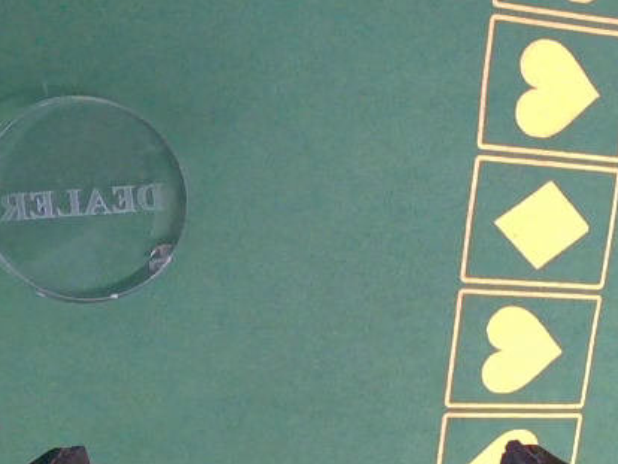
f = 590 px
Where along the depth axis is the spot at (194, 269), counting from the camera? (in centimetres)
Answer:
around 18 cm
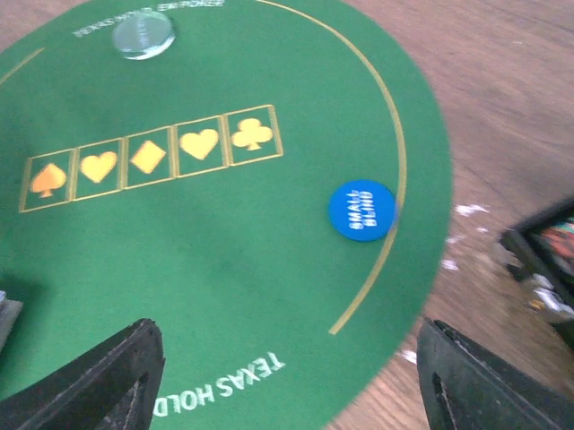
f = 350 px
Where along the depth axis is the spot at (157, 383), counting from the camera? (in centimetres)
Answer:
around 9 cm
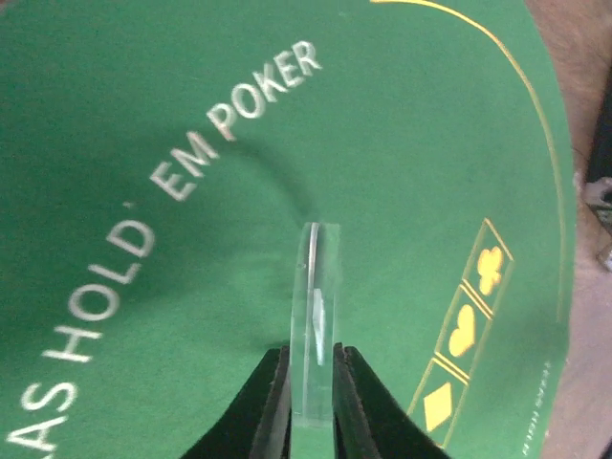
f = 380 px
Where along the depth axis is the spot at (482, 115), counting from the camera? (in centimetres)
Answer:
around 21 cm
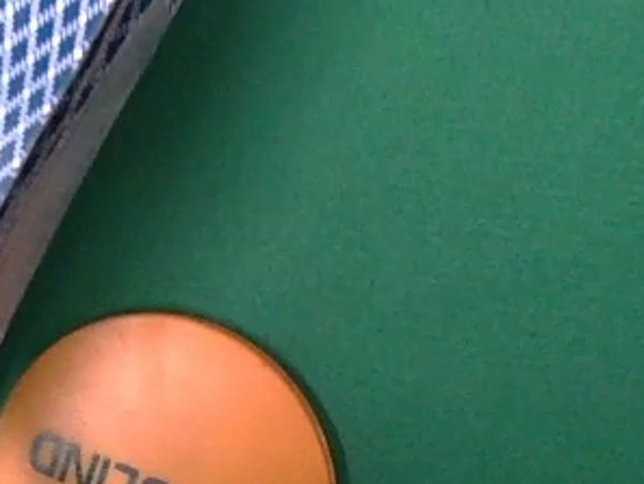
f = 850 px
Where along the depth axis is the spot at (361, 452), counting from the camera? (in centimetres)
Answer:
around 11 cm
